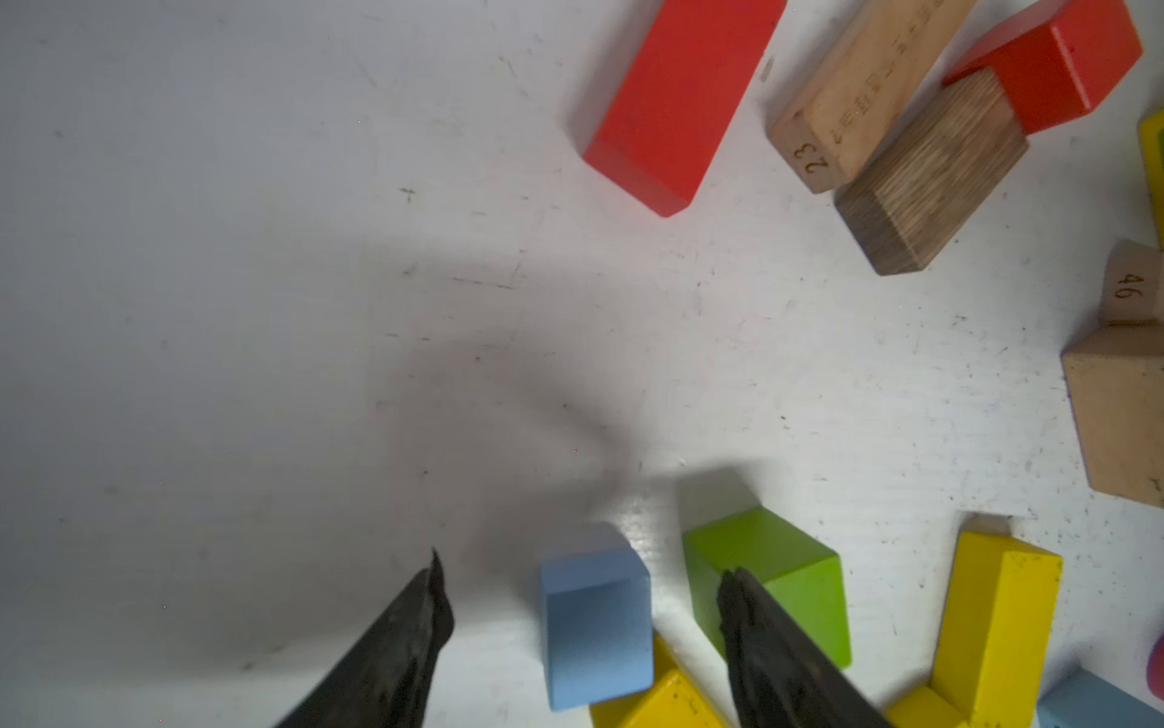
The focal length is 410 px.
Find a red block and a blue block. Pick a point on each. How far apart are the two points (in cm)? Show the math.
Red block: at (652, 147), depth ≈ 10.2 cm
Blue block: at (596, 587), depth ≈ 10.6 cm
Difference in the image plane ≈ 10.6 cm
Depth difference = 10.6 - 10.2 = 0.4 cm
Total distance = sqrt(difference in the image plane^2 + depth difference^2) = sqrt(10.6^2 + 0.4^2) = 10.6 cm
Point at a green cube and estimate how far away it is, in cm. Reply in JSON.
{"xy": [749, 539], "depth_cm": 11.8}
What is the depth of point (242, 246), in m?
0.096
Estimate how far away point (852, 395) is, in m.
0.137
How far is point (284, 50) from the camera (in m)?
0.096
